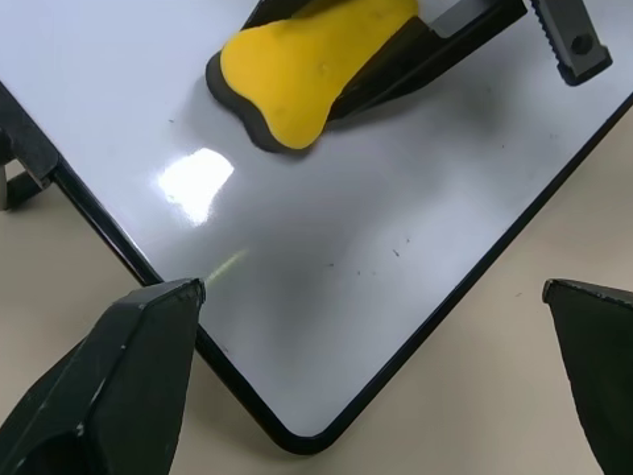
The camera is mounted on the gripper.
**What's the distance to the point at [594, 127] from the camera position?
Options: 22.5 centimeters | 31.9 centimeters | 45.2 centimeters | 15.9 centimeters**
22.5 centimeters

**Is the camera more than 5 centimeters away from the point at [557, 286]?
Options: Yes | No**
Yes

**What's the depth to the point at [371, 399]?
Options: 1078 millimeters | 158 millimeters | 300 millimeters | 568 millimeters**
158 millimeters

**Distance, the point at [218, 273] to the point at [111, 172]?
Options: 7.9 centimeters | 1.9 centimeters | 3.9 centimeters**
3.9 centimeters

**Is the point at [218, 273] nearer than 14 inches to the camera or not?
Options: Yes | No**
Yes

